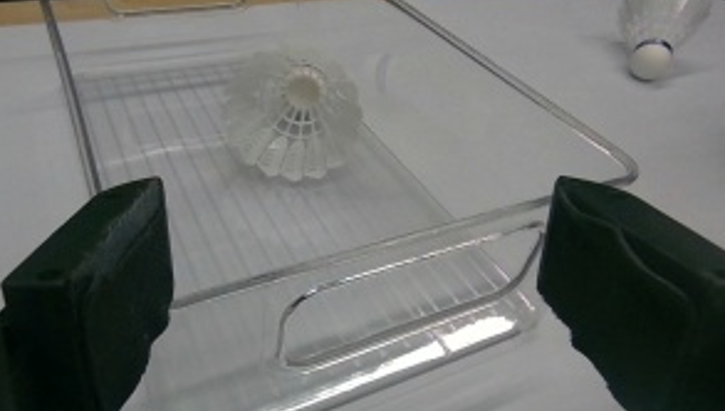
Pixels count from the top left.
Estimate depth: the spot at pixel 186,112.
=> About 30.2 centimetres
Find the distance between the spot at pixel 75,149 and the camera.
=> About 26.2 centimetres
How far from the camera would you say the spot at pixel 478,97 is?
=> About 22.8 centimetres
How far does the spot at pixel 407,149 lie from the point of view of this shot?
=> About 30.5 centimetres
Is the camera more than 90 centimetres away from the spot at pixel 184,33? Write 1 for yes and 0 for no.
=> 0
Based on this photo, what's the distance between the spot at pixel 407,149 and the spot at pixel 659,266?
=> About 23.0 centimetres
